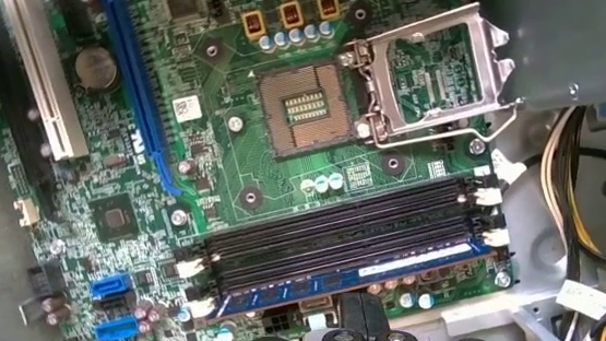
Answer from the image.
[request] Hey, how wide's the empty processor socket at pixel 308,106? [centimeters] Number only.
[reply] 4
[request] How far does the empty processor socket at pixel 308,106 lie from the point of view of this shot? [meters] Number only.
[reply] 0.22
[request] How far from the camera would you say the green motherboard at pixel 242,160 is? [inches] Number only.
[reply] 9
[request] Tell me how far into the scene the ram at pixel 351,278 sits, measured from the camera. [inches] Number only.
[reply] 8
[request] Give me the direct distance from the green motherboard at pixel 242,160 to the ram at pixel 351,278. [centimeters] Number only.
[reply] 8
